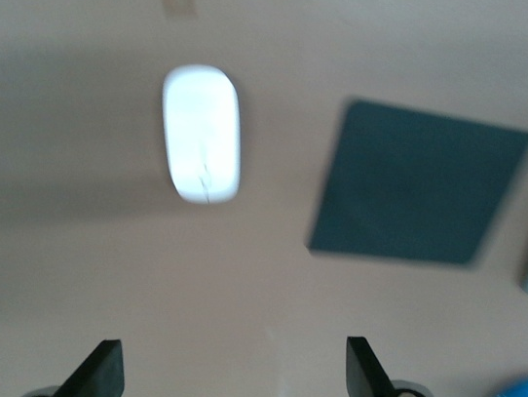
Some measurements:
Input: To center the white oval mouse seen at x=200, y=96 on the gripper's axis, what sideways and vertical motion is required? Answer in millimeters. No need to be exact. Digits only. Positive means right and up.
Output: -39, +136
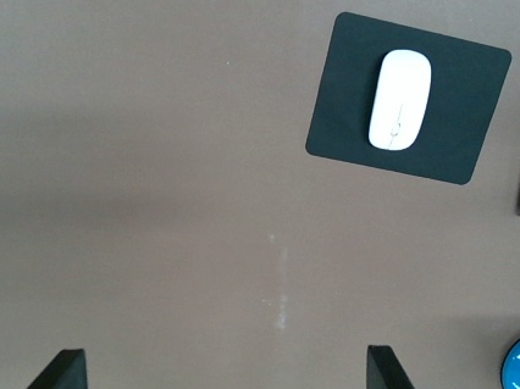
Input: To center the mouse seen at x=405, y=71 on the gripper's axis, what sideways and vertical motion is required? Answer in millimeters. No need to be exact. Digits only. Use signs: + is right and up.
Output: +170, +147
